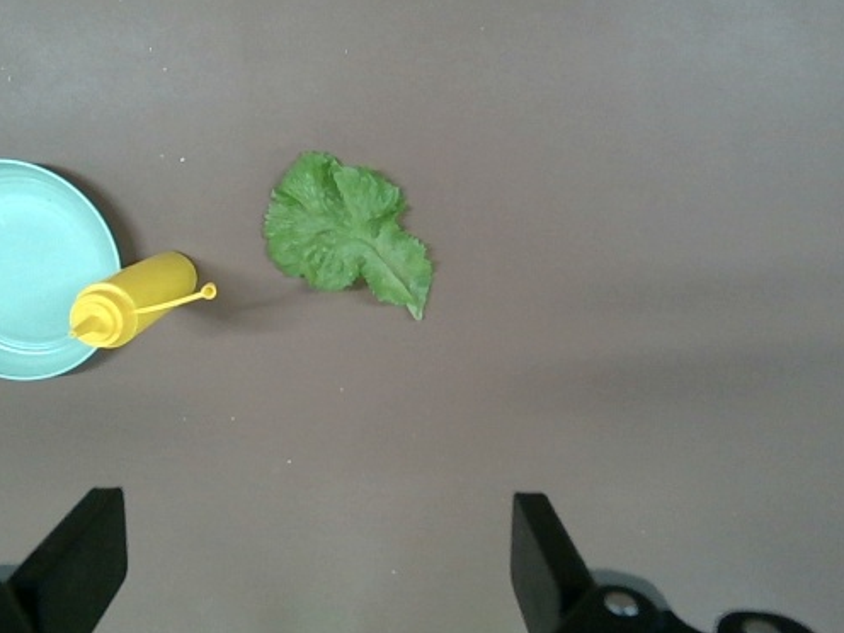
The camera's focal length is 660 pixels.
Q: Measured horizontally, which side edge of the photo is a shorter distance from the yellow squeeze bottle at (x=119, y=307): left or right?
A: Left
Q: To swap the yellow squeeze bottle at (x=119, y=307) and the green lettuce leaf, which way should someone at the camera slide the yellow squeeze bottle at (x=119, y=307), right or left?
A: Right
